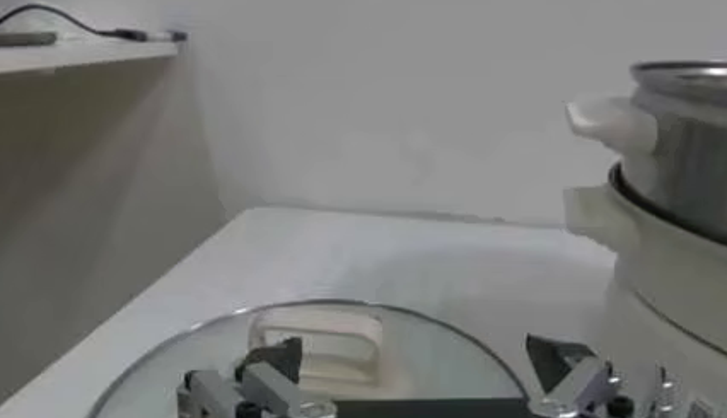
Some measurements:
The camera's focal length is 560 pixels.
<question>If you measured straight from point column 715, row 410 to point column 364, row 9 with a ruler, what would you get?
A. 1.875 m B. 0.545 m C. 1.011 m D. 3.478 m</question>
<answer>B.</answer>
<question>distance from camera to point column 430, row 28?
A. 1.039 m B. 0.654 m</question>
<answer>B.</answer>
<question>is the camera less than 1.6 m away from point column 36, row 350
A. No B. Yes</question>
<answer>B.</answer>
